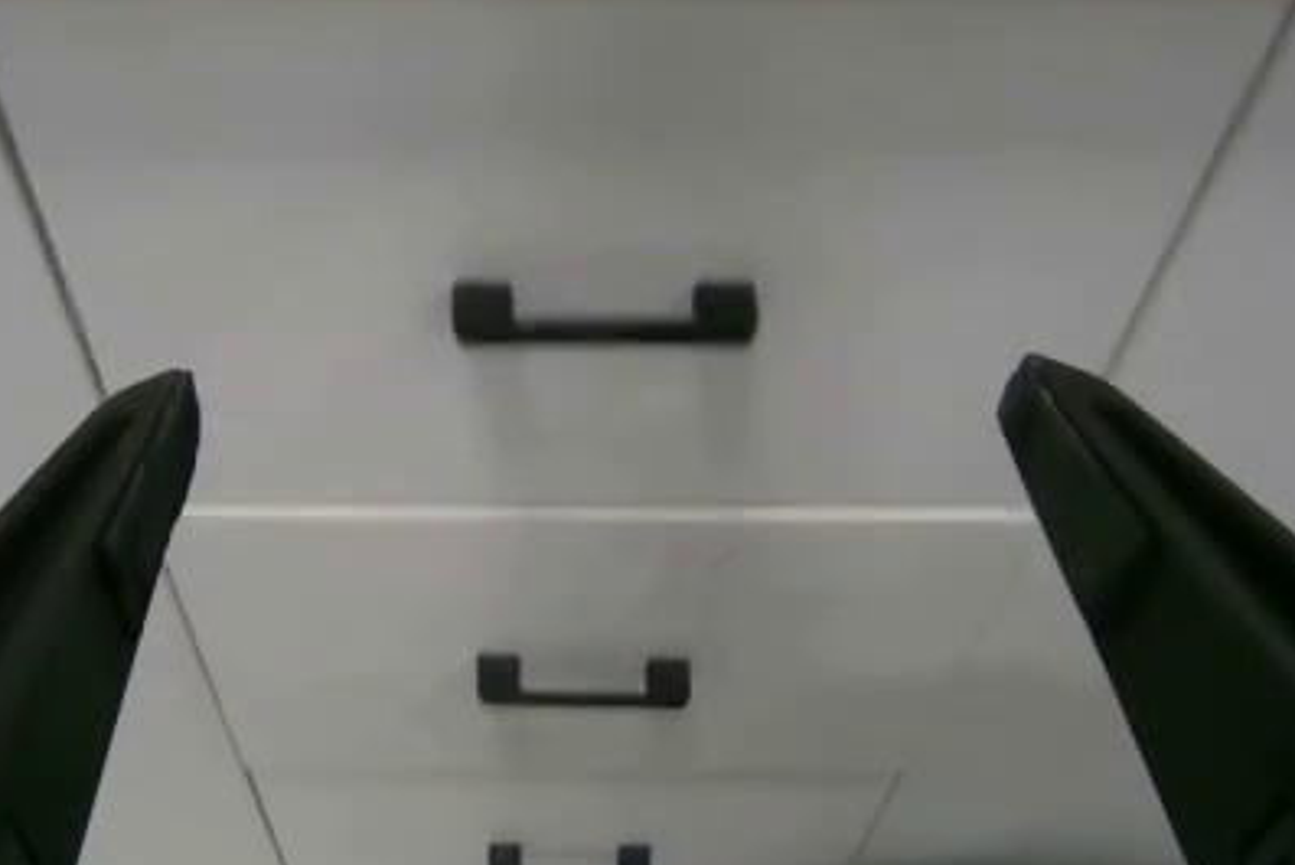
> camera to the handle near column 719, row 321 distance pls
346 millimetres
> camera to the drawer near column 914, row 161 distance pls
320 millimetres
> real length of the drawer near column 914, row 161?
352 millimetres
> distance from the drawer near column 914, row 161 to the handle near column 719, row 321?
74 millimetres
